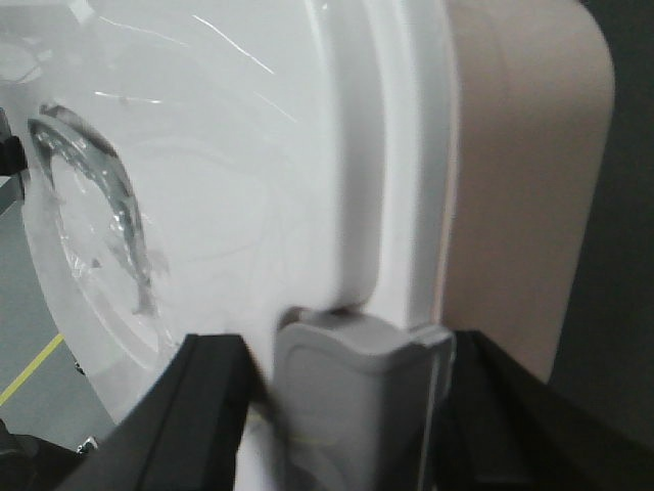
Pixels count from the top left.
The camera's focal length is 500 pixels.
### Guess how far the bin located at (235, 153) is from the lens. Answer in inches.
4.1 in or so.

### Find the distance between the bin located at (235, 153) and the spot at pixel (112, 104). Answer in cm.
Roughly 6.2 cm.

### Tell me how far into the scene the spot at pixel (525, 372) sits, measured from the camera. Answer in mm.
Roughly 91 mm.

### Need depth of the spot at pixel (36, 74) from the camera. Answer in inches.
It's about 7.3 in away.

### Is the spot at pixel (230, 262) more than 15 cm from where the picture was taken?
Nope

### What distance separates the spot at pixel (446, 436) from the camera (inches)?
Roughly 3.5 in.

